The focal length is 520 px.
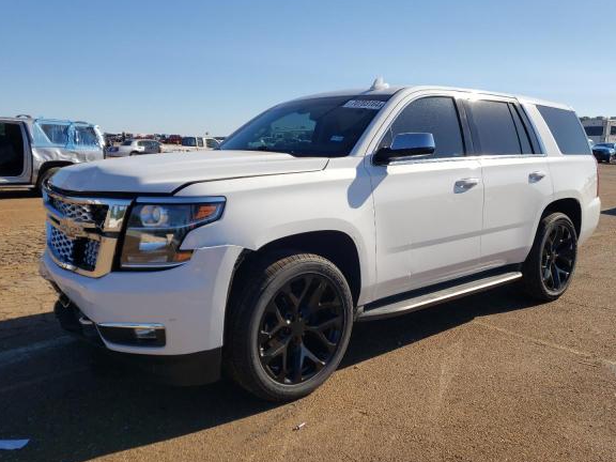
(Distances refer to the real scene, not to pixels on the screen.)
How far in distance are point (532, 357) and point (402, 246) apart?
1308mm

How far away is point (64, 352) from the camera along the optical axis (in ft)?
12.5

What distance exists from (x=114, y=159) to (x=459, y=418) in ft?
8.60

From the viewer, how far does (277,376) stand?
3.06 meters

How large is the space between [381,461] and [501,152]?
2.91 m

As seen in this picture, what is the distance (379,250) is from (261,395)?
3.82 feet

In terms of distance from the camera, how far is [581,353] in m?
3.86

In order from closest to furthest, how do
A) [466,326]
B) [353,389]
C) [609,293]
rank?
[353,389]
[466,326]
[609,293]

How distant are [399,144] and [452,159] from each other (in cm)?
84

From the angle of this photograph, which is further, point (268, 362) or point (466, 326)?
point (466, 326)

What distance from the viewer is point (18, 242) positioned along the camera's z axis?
7494 millimetres

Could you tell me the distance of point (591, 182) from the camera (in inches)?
214

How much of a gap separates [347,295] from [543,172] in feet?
8.56

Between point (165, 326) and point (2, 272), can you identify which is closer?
point (165, 326)

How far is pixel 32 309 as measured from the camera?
468 cm

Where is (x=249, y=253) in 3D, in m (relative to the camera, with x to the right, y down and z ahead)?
(-0.32, 0.13, 2.88)

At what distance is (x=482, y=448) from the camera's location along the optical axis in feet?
8.68

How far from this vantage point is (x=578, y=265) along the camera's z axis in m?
6.61

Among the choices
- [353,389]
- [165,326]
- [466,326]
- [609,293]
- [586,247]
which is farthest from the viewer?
[586,247]

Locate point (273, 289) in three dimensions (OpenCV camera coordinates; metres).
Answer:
(-0.19, 0.32, 2.85)

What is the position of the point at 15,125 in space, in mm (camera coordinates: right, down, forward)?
(-6958, -2509, 12506)

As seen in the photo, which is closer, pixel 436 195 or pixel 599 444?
pixel 599 444

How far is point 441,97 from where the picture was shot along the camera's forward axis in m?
4.04
